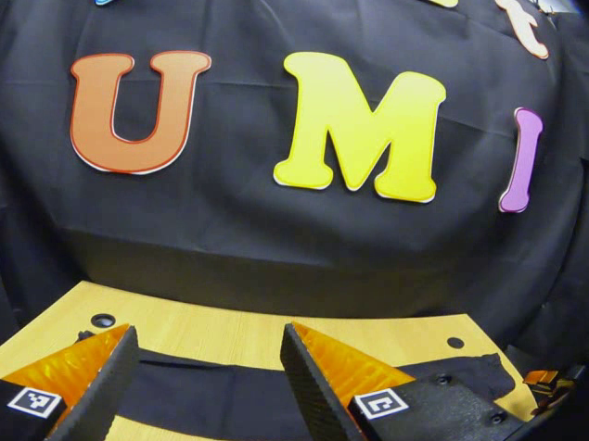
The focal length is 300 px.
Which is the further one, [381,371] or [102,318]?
[102,318]

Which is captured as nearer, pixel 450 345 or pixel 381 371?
pixel 381 371

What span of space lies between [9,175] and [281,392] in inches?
31.31

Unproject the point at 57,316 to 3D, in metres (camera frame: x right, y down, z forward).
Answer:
(-0.492, 0.249, 0.456)

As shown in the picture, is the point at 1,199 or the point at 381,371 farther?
the point at 1,199

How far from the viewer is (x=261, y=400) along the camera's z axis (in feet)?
1.26

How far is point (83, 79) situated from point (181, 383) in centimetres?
72.6

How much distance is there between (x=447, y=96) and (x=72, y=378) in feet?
2.31

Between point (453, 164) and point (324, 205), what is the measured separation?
0.30m

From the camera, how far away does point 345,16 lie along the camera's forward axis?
0.47 metres

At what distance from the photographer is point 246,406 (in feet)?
1.20

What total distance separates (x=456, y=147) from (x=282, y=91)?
38.3 centimetres

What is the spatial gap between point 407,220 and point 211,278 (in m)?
0.42

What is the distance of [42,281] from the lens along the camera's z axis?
553 millimetres

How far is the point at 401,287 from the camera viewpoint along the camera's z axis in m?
0.64

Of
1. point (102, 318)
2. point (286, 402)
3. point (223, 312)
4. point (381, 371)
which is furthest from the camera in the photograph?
point (223, 312)

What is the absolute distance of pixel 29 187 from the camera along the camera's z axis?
47.5 cm

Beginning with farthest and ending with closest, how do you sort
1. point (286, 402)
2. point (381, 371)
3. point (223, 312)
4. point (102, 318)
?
1. point (223, 312)
2. point (102, 318)
3. point (286, 402)
4. point (381, 371)

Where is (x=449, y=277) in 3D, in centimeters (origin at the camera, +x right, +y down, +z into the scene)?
(38.4, 15.4, 64.2)

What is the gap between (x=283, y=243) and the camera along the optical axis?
0.57 metres

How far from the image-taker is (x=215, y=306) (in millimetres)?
626

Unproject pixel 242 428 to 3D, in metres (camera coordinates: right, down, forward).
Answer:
(-0.047, 0.334, 0.319)

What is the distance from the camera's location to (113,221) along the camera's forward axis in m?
0.53
